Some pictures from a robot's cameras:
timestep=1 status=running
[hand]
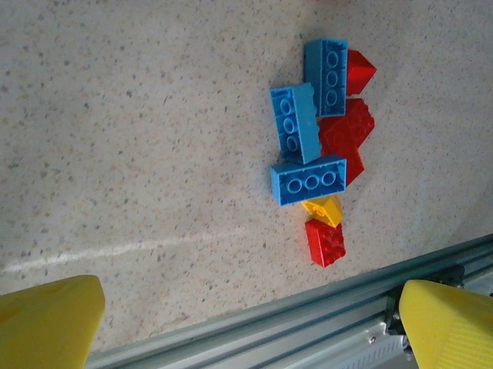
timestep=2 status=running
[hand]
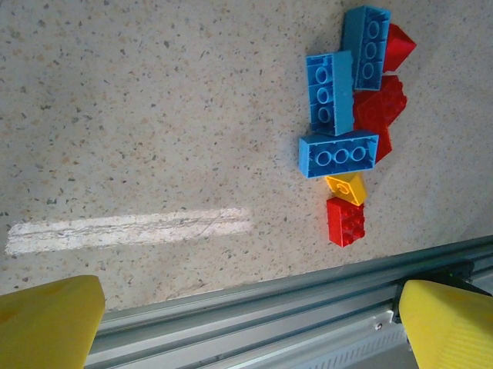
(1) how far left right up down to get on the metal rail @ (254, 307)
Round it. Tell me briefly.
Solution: That's 0 cm to the right and 17 cm down.
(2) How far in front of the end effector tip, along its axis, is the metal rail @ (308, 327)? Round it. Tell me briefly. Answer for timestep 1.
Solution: Roughly 17 cm ahead of the tips.
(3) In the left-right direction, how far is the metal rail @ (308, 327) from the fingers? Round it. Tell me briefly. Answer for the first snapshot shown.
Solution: Estimate: 7 cm to the right.
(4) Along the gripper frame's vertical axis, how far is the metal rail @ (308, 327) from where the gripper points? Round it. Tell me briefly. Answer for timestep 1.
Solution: A correction of 23 cm down.
